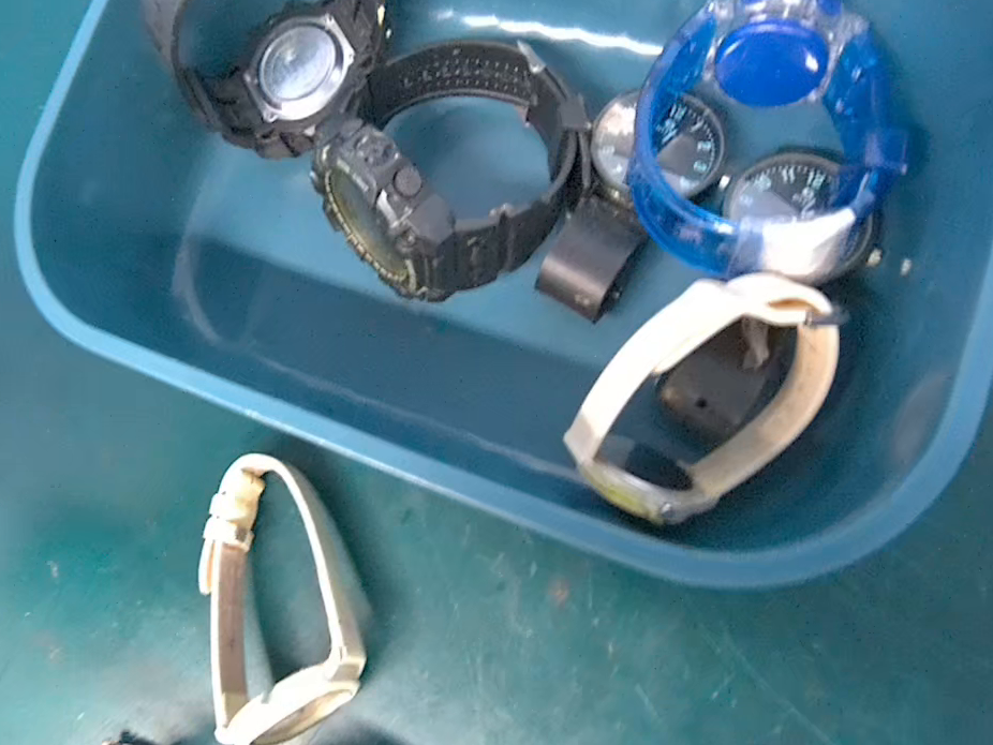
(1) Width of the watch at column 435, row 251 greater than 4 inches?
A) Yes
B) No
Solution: B)
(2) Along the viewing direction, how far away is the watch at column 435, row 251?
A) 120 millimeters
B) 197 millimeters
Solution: B)
